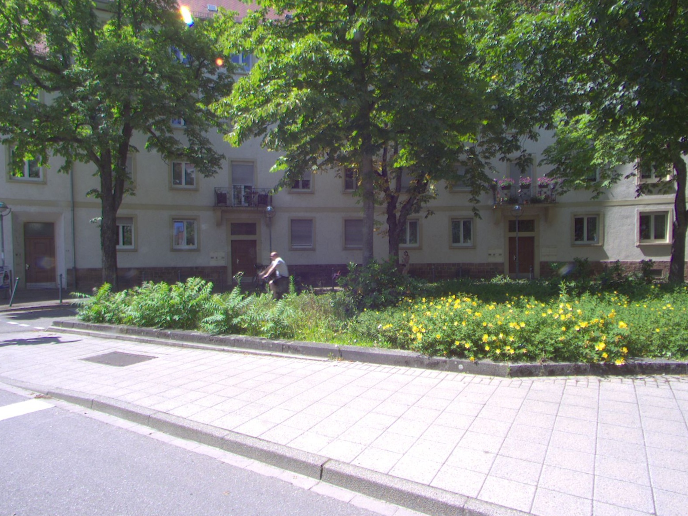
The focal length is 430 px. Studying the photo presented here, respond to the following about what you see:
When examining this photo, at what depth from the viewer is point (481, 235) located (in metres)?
24.3

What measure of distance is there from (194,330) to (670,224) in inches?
945

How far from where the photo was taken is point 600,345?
16.2 feet

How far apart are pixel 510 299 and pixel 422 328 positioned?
2.40m

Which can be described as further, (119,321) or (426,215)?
(426,215)

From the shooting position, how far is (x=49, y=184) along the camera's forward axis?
19658 mm

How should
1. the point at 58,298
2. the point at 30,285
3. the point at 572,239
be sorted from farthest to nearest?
the point at 572,239 > the point at 30,285 > the point at 58,298

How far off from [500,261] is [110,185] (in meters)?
19.6

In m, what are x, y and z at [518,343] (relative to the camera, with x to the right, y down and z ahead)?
(2.05, 0.98, 5.15)

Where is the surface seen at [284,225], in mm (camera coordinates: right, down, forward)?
(-3314, -1689, 23744)

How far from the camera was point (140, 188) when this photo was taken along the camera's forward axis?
21440mm

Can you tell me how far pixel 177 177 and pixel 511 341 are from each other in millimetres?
21081

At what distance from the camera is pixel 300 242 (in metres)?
24.1

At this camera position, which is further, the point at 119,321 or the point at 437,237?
the point at 437,237

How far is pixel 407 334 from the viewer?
5886 mm

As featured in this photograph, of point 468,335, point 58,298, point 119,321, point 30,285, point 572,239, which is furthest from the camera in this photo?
point 572,239

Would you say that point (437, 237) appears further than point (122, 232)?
Yes

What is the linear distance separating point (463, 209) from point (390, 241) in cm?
581

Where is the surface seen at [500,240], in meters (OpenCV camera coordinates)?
(8.61, -0.90, 24.23)

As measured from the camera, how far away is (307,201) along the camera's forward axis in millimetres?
23994

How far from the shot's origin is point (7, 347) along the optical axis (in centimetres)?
785

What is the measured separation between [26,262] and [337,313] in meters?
18.8

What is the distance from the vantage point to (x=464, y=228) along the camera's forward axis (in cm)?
2508
